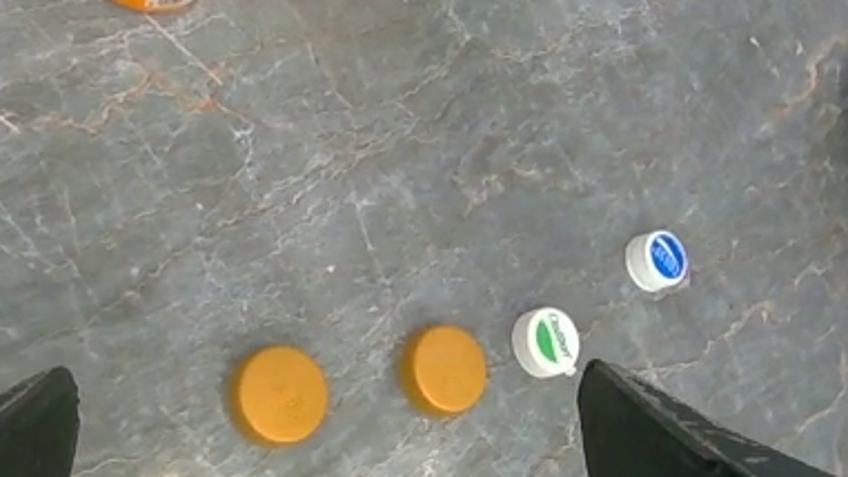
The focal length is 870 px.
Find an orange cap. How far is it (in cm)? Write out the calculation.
Position in the image: (441, 366)
Opposite edges: (444, 326), (444, 415)
Span in the image = 415 - 326 = 89 px
Physical span: about 3.9 cm
Distance from the camera = focal length * physical span / span in the image = 870 * 3.9 / 89 = 38.1 cm
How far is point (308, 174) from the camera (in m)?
0.385
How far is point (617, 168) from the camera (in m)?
0.478
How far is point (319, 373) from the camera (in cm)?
35.3
